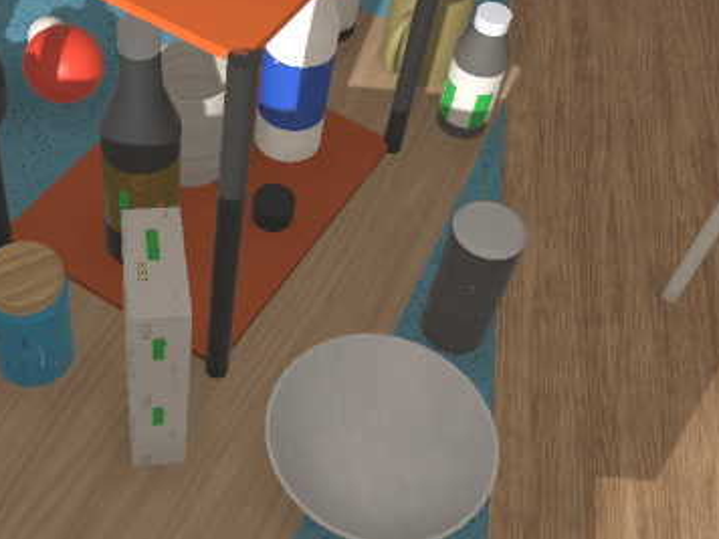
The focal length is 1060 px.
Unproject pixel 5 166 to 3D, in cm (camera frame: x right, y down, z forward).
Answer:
(-31.1, -9.0, 90.3)

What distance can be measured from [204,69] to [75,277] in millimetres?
211

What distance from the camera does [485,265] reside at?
0.760 meters

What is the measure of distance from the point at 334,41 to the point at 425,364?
0.267 meters

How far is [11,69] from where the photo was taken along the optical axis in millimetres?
975

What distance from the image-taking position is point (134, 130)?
0.731 metres

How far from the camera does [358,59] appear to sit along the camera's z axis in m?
1.050

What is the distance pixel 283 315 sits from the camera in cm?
85.5

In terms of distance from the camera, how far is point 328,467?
77.9cm

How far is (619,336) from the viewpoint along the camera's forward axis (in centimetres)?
208.7

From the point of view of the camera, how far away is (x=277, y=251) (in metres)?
0.882

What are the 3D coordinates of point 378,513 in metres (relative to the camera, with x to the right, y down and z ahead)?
(0.012, 0.169, 0.763)

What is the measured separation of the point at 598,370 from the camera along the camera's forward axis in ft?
6.670

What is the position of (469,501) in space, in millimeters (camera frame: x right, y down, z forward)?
(73, 156, 748)
